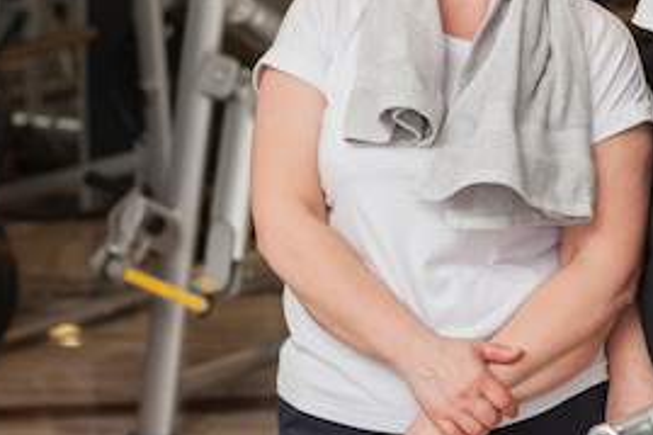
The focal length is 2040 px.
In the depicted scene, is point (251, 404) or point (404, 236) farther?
point (251, 404)

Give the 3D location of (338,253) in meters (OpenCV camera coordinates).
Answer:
(0.01, 0.03, 1.82)

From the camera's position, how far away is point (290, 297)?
1.95m

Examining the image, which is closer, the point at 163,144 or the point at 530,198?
the point at 530,198

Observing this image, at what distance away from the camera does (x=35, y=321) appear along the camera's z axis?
202 inches

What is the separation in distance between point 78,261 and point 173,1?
3.07ft

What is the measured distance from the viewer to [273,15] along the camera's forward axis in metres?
4.08

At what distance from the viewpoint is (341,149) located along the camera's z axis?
1.84 meters

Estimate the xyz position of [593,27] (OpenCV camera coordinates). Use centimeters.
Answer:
(25, -18, 188)

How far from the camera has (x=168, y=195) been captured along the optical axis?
4190mm

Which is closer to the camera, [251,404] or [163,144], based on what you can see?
[251,404]

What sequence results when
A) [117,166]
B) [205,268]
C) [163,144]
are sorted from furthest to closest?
[117,166] > [163,144] > [205,268]

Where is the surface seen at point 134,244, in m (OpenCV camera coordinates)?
(-0.36, 0.05, 3.92)

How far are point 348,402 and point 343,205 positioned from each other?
178 mm

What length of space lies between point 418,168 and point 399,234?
0.21ft

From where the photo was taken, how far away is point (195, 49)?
403cm

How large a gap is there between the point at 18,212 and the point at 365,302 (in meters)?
4.91

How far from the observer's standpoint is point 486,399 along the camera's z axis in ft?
5.82

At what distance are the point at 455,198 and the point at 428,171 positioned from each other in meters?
0.03

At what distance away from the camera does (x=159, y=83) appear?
17.5 ft

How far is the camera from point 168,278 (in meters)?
4.03

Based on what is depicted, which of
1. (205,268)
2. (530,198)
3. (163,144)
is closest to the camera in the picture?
(530,198)

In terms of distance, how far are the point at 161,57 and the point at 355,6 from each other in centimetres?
346
